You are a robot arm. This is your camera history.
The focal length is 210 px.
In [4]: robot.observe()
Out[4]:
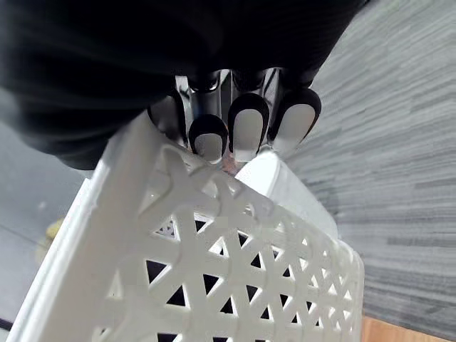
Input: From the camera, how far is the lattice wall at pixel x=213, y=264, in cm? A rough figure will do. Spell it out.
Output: Eight centimetres.
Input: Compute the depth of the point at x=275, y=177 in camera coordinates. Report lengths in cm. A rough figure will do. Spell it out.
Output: Seventy-six centimetres.
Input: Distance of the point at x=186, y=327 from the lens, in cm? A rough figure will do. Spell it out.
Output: Seven centimetres.
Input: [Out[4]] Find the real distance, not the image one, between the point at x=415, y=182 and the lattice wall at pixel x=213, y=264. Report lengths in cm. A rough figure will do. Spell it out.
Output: Ninety-one centimetres.
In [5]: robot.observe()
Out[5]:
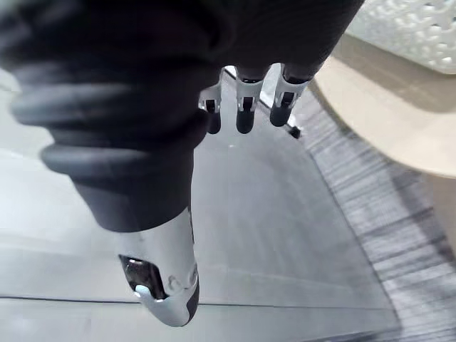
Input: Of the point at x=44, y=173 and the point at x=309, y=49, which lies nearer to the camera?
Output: The point at x=309, y=49.
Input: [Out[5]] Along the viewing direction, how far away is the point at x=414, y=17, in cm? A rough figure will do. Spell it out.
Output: Thirteen centimetres.
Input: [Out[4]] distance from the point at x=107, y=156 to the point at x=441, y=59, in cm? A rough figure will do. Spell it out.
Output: One hundred thirty-one centimetres.
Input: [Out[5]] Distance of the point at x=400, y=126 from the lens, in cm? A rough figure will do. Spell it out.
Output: Fourteen centimetres.
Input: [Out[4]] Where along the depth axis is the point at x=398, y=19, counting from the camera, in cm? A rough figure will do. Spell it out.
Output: One hundred twenty-one centimetres.
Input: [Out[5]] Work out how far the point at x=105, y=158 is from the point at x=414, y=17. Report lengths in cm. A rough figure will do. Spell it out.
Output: Nineteen centimetres.
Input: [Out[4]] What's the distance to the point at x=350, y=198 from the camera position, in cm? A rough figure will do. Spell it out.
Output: Eighty-nine centimetres.
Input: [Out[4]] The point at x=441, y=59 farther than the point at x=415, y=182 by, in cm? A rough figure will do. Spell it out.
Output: Thirteen centimetres.
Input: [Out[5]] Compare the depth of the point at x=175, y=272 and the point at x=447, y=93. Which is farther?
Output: The point at x=447, y=93.
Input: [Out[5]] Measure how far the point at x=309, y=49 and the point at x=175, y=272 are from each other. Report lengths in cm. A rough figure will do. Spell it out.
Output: Eight centimetres.
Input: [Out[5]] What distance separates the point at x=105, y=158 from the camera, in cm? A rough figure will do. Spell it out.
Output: Five centimetres.
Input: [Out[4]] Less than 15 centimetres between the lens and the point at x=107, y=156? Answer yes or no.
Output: Yes.
